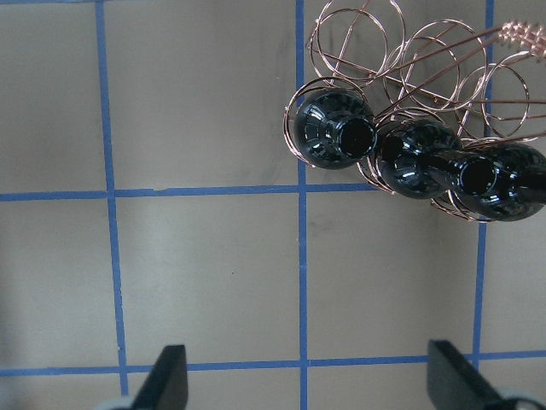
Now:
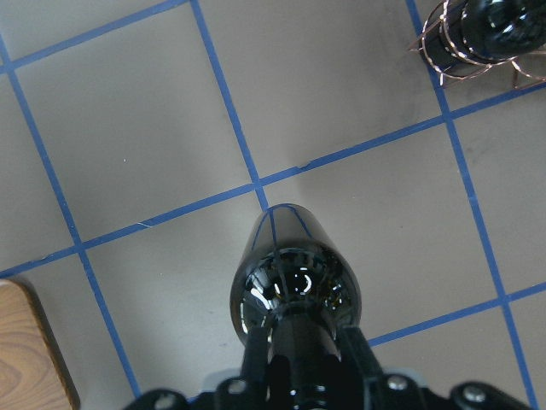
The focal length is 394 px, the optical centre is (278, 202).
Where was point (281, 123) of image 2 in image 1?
[150, 145]
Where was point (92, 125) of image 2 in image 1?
out of view
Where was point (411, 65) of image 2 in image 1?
[284, 132]
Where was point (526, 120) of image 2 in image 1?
[369, 214]
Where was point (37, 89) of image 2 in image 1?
out of view
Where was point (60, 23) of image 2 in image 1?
out of view
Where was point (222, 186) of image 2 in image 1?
[76, 185]
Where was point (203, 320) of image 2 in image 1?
[24, 303]
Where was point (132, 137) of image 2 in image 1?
[2, 111]
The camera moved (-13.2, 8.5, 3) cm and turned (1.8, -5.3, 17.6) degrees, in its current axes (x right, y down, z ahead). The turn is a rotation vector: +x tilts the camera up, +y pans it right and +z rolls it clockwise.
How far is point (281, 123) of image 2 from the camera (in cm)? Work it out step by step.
Match in image 1: (150, 145)
Lens distortion: small
With the camera's turn undone = (150, 145) rotated by (-1.8, 5.3, -17.6) degrees = (180, 193)
Shift in x = 180 - 281 = -101 px
Pixels from centre = 180 - 278 = -98 px
Depth = (focal length · move right - pixels from centre · move ahead) / shift = (394 · (-13.2) - (-98) · 3) / (-101) = (-5200.8 - (-294)) / (-101) = -4906.8 / (-101) = 48.6 cm
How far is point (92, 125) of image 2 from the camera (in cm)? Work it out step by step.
Match in image 1: out of view, so can't triangulate
Estimated depth ≈ 48.8 cm
